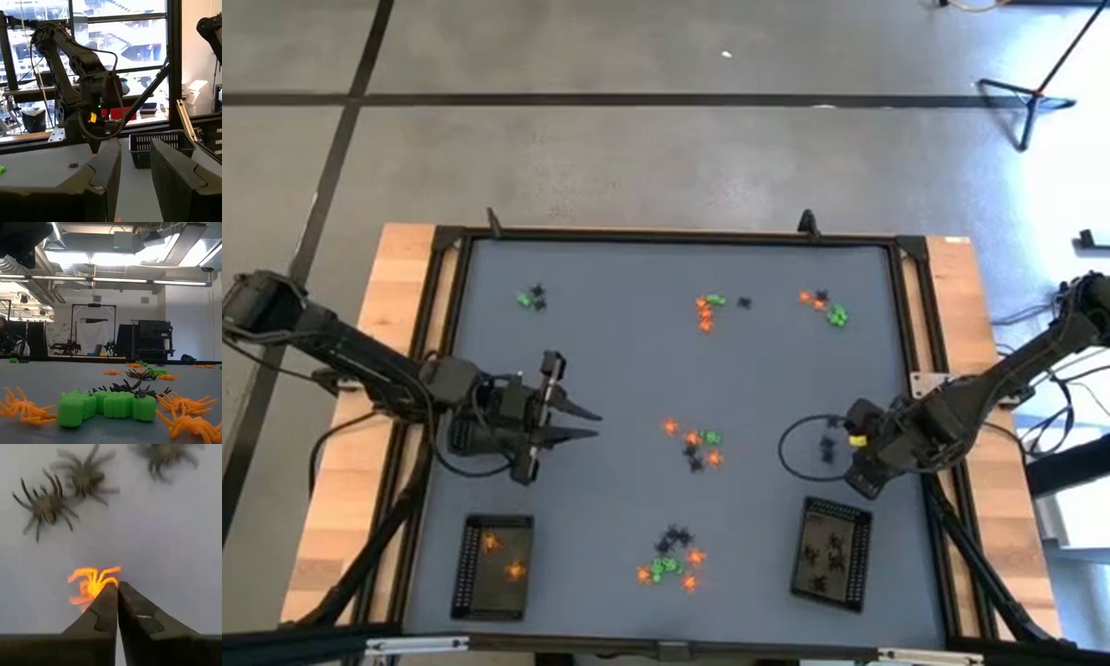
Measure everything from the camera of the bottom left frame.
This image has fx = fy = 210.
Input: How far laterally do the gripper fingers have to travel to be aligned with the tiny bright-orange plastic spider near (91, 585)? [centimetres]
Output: 1.4 cm to the left.
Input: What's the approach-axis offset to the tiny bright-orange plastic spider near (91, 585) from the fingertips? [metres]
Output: About 0.006 m.
